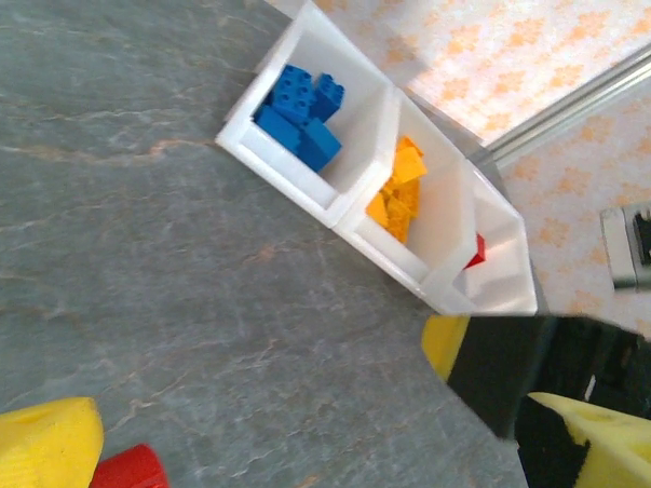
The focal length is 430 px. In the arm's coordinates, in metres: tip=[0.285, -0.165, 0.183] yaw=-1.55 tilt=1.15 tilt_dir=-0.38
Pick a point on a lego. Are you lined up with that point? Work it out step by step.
Lego: pixel (129, 486)
Spot straight below the gripper: (81, 471)
Gap right in the picture ≈ 0.019 m
Gap up in the picture ≈ -0.006 m
Picture right, in the arm's axes = (cos(yaw), sin(yaw)) = (cos(-1.55), sin(-1.55)) = (0.021, -1.000)
Picture up, in the arm's axes = (-sin(yaw), cos(yaw)) = (1.000, 0.021)
Move = gap right × picture right + gap up × picture up = 0.019 × (0.021, -1.000) + (-0.006) × (1.000, 0.021) = (-0.006, -0.019) m
New position = tip + move = (0.285, -0.165) + (-0.006, -0.019) = (0.279, -0.184) m
Distance to move = √((-0.006)² + (-0.019)²) = 0.01992 m
Lined up (within 0.02 m)? 0.01992 < 0.02, so yes
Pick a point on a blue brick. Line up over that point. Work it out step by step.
Blue brick: pixel (319, 148)
Spot straight below the gripper: (81, 471)
Gap right in the picture ≈ 0.129 m
Gap up in the picture ≈ 0.272 m
Picture right, in the arm's axes = (cos(yaw), sin(yaw)) = (cos(-1.55), sin(-1.55)) = (0.021, -1.000)
Picture up, in the arm's axes = (-sin(yaw), cos(yaw)) = (1.000, 0.021)
Move = gap right × picture right + gap up × picture up = 0.129 × (0.021, -1.000) + 0.272 × (1.000, 0.021) = (0.275, -0.123) m
New position = tip + move = (0.285, -0.165) + (0.275, -0.123) = (0.560, -0.288) m
Distance to move = √(0.275² + (-0.123)²) = 0.301 m
Lined up before moving (within 0.02 m)? 0.301 ≥ 0.02, so no
